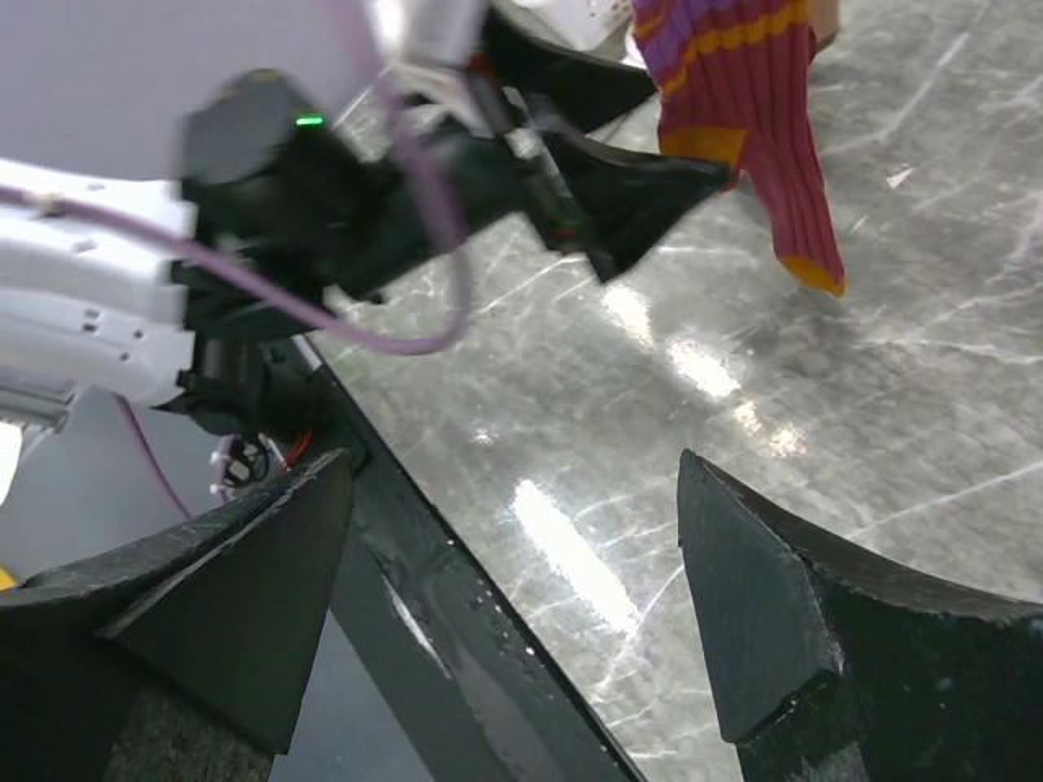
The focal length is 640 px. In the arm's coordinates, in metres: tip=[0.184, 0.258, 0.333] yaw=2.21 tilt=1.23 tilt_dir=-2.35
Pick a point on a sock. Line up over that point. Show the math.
Sock: at (729, 61)
Going straight down, the gripper lands at: (719, 557)
Error right in the image: about 0.053 m
Error up in the image: about 0.192 m
Image right, in the arm's axes = (cos(yaw), sin(yaw)) = (cos(2.21), sin(2.21)) = (-0.597, 0.803)
Image up, in the arm's axes = (-sin(yaw), cos(yaw)) = (-0.803, -0.597)
Move = error right * image right + error up * image up = 0.053 * (-0.597, 0.803) + 0.192 * (-0.803, -0.597) = (-0.186, -0.072) m
New position = tip + move = (0.184, 0.258) + (-0.186, -0.072) = (-0.002, 0.186) m
Distance to move = sqrt((-0.186)^2 + (-0.072)^2) = 0.199 m
Lined up to begin with (within 0.02 m)? 0.199 >= 0.02, so no
